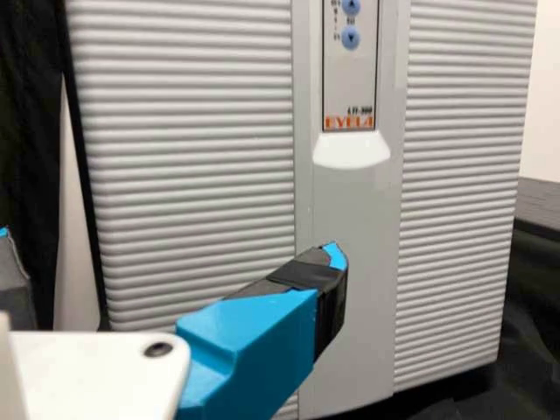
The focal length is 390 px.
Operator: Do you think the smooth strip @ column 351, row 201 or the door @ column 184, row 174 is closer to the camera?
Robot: door
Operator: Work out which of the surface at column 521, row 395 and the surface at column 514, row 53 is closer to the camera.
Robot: surface at column 514, row 53
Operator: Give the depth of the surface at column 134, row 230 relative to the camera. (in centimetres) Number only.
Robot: 23
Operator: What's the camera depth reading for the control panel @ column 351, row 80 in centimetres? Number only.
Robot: 26
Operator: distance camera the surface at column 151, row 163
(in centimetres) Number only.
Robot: 23
